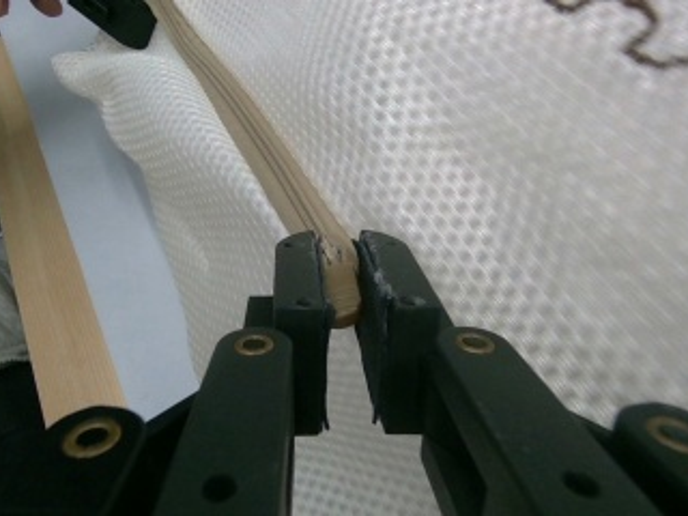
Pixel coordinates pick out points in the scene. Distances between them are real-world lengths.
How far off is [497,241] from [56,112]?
353 millimetres

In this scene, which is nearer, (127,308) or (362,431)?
(362,431)

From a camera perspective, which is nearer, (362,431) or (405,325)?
(405,325)

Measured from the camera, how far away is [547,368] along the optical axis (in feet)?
0.38

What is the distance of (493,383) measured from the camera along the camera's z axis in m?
0.06

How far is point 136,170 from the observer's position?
28.2cm

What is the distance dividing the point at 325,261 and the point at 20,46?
0.45 meters

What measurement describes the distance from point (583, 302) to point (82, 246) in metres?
0.26

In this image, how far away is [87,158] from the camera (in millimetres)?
302

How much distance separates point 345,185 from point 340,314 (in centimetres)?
5.2

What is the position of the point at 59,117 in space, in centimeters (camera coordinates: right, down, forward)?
(-21.3, -10.5, 33.3)

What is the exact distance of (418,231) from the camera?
4.62 inches

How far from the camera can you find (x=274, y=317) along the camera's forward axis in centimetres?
7.6

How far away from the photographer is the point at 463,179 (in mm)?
128

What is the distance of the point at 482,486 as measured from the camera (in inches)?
2.64

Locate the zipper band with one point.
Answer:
(226,102)

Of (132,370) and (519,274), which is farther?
(132,370)

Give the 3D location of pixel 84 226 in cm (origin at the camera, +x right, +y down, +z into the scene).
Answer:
(-15.7, -1.9, 27.2)
